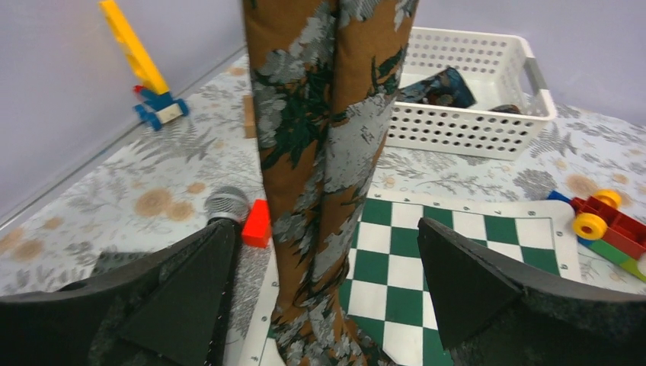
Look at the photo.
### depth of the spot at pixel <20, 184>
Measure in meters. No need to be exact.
0.46 m

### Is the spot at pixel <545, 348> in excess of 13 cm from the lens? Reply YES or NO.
NO

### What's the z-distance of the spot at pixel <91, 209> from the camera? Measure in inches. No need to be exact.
16 in

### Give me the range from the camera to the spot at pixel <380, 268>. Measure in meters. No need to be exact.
0.36 m

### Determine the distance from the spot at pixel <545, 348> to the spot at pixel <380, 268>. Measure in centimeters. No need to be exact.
30 cm

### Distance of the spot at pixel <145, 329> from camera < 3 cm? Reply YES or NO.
NO

